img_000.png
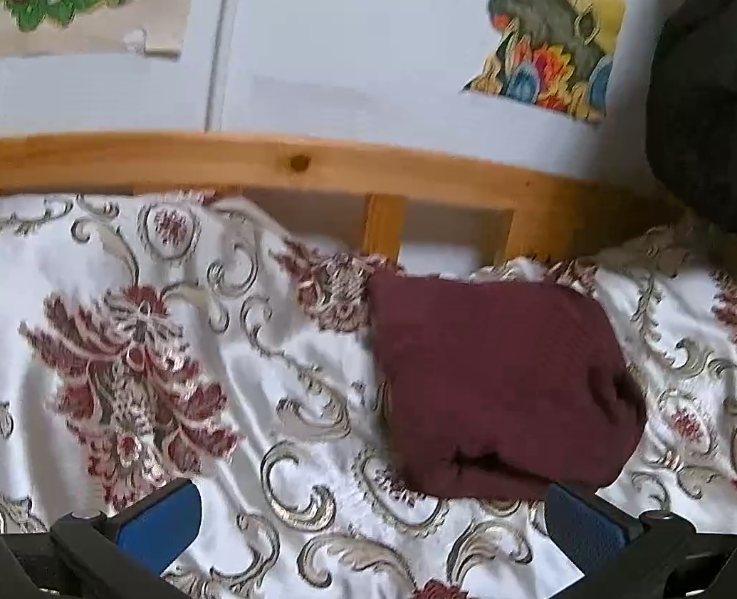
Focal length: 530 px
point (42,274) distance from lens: 33.4cm
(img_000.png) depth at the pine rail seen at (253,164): 54.3cm
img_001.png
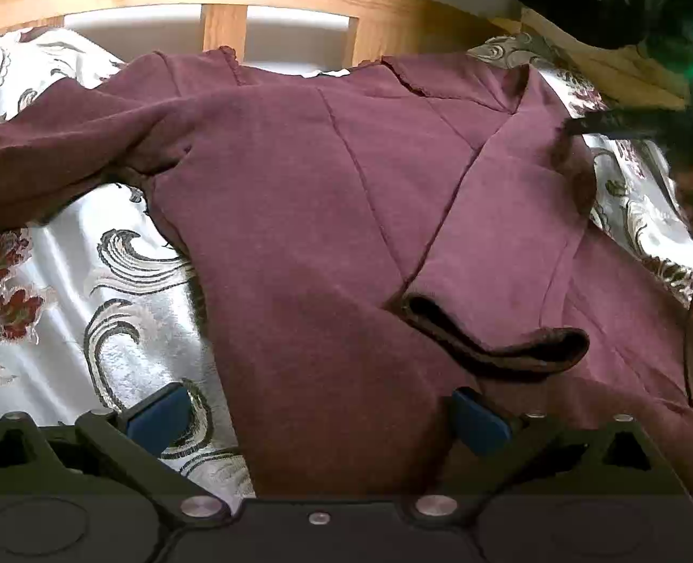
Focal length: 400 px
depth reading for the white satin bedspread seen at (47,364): 12.8cm
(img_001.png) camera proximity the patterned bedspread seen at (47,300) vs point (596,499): Point (596,499)
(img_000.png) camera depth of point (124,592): 6.4cm
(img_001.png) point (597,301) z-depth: 22.4cm
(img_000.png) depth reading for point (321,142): 55.8cm
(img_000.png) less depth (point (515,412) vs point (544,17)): Point (515,412)
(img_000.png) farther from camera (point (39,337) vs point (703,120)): Point (703,120)
